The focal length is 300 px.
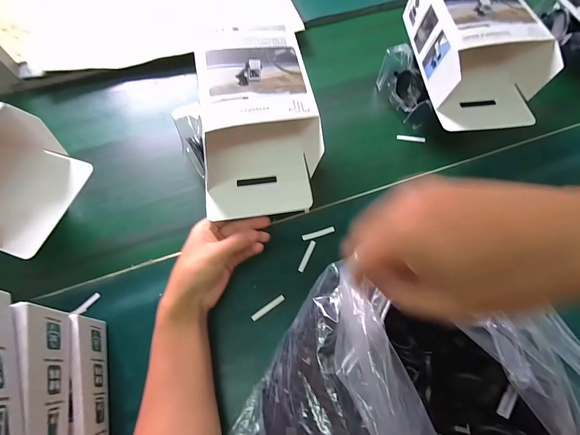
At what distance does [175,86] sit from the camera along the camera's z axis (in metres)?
0.535

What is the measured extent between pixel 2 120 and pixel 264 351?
1.335 feet

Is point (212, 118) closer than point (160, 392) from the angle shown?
No

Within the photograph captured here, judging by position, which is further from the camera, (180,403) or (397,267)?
(180,403)

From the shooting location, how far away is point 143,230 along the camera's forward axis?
1.475ft

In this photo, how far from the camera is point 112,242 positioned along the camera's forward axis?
1.394 ft

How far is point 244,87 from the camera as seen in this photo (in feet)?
1.139

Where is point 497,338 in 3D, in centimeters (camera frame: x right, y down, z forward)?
(19.2, 11.2, 27.4)

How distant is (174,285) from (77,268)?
18.4 cm

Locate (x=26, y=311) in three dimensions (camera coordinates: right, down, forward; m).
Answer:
(-0.204, 0.073, 0.229)

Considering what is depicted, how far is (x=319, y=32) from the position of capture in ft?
1.892

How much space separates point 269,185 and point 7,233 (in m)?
0.311

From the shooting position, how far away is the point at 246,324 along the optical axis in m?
0.372

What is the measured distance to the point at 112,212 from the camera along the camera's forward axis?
1.446ft

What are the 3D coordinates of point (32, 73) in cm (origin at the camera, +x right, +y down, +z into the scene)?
(-44.6, -24.9, 51.0)

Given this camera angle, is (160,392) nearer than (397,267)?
No

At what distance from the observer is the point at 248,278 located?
1.258 ft

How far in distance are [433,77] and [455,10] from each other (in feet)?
0.290

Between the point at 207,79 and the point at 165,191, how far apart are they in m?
0.207

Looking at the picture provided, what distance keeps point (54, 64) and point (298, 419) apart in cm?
66.8

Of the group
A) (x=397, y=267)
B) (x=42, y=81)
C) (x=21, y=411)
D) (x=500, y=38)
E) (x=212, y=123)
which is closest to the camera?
(x=397, y=267)

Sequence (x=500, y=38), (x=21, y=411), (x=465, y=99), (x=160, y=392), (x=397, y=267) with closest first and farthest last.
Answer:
(x=397, y=267), (x=21, y=411), (x=160, y=392), (x=500, y=38), (x=465, y=99)

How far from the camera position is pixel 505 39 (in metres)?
0.395
